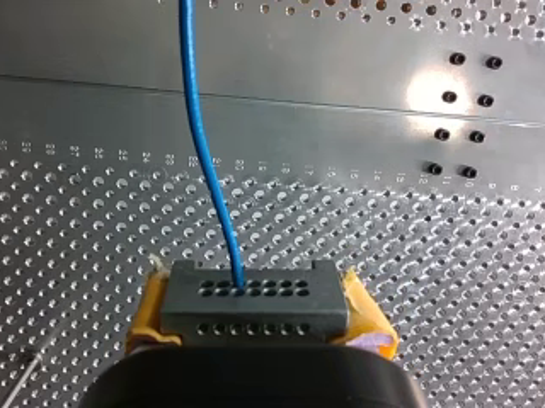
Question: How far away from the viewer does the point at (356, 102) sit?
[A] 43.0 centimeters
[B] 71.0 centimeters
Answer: [A] 43.0 centimeters

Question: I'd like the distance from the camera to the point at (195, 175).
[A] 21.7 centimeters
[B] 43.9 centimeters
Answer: [B] 43.9 centimeters

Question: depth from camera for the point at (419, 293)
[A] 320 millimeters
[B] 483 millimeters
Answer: [B] 483 millimeters

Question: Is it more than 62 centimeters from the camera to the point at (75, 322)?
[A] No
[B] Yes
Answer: [A] No

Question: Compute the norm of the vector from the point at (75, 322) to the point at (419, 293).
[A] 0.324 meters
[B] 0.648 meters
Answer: [A] 0.324 meters

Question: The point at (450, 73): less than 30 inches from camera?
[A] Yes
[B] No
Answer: [A] Yes

